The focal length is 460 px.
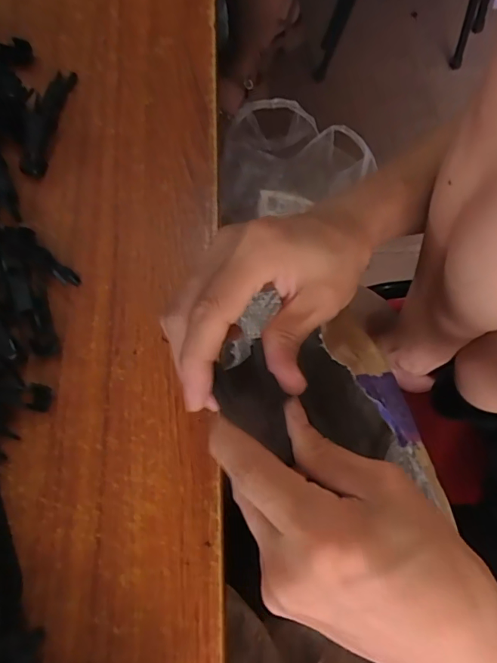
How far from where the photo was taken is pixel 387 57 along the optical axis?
4.071ft

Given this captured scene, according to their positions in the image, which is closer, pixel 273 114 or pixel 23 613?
pixel 23 613

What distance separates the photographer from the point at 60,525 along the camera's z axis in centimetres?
24.0

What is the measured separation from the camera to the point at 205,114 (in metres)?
0.329

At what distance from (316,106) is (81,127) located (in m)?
1.058

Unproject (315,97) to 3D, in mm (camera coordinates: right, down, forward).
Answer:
(174, -610, 1191)

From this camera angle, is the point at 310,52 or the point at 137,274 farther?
the point at 310,52

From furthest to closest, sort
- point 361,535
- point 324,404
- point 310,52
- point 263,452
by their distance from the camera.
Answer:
point 310,52 > point 324,404 > point 263,452 > point 361,535

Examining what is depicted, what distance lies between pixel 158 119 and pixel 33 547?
0.281 meters

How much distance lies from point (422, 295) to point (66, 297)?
0.234m

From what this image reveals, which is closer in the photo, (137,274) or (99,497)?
(99,497)

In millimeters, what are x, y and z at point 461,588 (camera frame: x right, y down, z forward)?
(71, 85, 152)

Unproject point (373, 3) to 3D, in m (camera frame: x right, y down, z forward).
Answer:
(0.285, -0.747, 1.042)

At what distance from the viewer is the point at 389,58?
125.1cm

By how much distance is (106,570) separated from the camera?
233 millimetres

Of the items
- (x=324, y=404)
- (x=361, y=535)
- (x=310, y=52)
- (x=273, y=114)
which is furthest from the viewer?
(x=310, y=52)

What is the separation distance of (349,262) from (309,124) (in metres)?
0.681

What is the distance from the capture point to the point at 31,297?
0.898ft

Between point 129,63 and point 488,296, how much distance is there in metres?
0.302

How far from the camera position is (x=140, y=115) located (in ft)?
1.079

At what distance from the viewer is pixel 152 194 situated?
30.7 cm

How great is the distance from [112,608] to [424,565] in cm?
16.0

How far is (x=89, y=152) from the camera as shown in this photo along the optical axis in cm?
32.3
